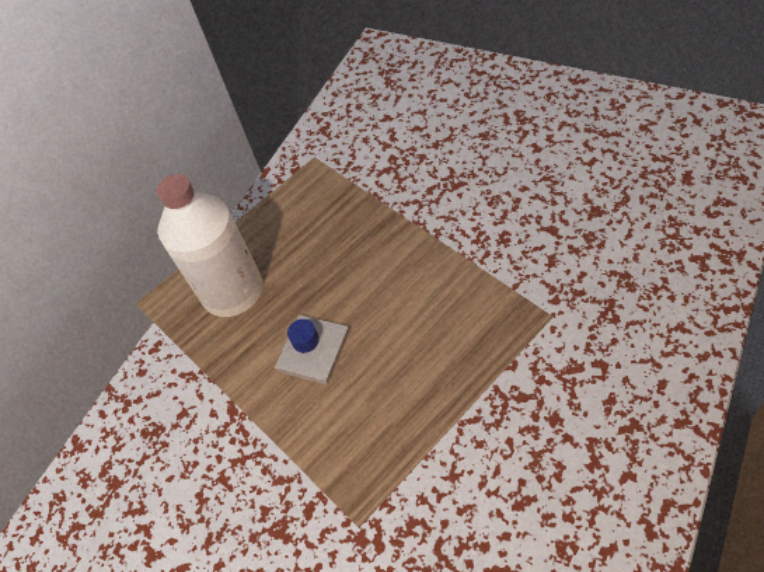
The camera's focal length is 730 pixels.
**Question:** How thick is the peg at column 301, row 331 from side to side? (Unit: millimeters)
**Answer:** 28

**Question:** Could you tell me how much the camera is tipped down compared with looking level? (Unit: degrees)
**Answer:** 56

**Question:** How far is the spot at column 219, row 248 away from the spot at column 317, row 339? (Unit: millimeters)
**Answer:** 130

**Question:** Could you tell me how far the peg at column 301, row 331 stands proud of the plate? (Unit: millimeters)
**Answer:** 19

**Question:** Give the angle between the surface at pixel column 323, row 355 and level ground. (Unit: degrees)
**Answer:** 0

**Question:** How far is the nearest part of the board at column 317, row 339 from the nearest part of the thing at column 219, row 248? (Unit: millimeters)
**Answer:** 56

